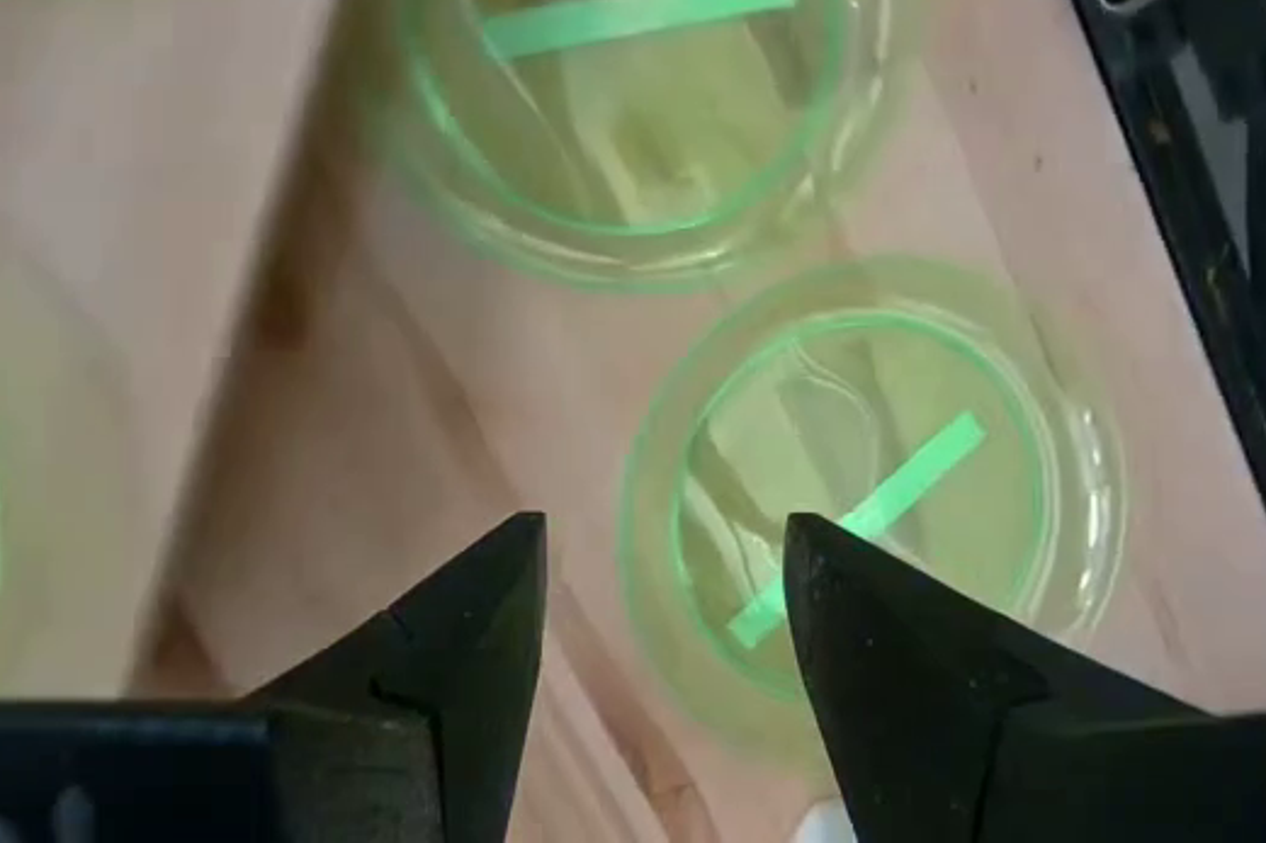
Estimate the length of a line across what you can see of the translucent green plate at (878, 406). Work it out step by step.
True span ≈ 16.4 cm
Edge pixels: (628, 595), (1091, 392)
Span in pixels = √((1091 - 628)² + (595 - 392)²) = 506 px
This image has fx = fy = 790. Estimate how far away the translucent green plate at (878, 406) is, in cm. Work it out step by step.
Depth = focal length × true span / span in pixels = 790 × 16.4 / 506 = 25.6 cm
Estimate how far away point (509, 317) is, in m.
0.230
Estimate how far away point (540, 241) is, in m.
0.229
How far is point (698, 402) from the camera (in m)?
0.240
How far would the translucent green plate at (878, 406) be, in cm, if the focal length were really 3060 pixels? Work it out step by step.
Depth = focal length × true span / span in pixels = 3060 × 16.4 / 506 = 99.2 cm
